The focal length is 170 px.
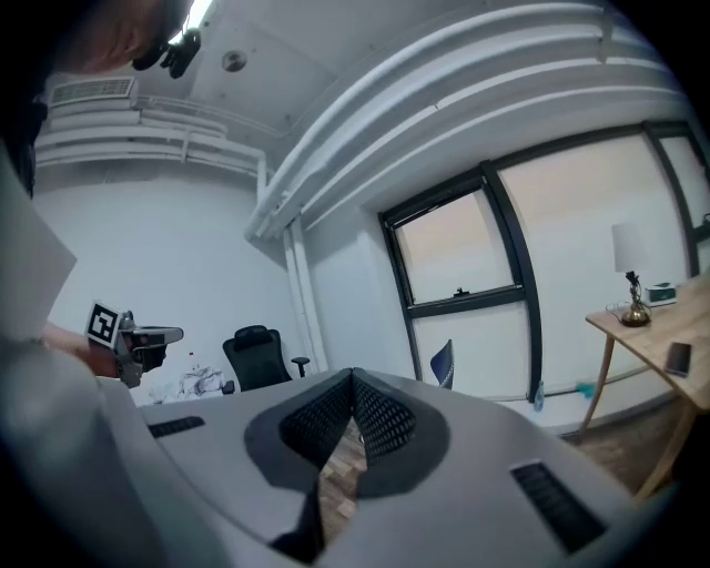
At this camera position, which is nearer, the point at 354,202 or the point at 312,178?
the point at 312,178

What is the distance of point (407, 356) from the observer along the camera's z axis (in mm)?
1248

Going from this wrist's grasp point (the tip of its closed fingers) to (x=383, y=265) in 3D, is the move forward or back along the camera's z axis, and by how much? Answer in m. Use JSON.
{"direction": "forward", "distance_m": 1.139}

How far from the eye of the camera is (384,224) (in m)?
1.345

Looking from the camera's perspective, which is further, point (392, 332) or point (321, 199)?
point (321, 199)

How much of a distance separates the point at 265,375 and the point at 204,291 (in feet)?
2.946

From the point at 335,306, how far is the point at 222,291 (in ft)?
3.419

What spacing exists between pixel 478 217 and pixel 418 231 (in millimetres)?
462

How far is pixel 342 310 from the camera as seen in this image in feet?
4.687

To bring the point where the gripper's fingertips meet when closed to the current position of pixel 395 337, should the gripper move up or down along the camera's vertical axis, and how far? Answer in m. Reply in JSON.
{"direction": "down", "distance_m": 0.314}

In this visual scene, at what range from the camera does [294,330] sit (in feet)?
5.559

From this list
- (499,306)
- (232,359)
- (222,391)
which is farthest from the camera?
(232,359)

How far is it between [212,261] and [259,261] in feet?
1.491

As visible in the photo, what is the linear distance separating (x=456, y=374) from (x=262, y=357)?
5.315 ft

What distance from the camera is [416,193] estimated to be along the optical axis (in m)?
1.133

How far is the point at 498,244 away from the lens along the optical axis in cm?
90.5

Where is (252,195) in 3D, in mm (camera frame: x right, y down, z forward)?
(-1189, -1058, 1607)

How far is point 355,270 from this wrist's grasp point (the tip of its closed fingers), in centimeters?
119.7

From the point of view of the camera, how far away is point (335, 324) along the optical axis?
150.8 centimetres

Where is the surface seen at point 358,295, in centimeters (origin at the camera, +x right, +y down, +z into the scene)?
(2.5, 6.4, 129.4)

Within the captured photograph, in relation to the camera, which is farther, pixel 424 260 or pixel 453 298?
pixel 424 260

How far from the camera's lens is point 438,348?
1222mm

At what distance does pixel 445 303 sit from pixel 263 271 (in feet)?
5.534

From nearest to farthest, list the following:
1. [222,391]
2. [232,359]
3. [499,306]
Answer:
[222,391], [499,306], [232,359]

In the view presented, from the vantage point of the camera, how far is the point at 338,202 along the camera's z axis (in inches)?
52.04

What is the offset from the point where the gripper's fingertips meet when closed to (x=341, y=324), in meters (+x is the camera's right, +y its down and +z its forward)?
(-0.122, 0.276, 1.353)

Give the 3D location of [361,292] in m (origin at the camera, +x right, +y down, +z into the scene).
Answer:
(0.042, 0.038, 1.276)
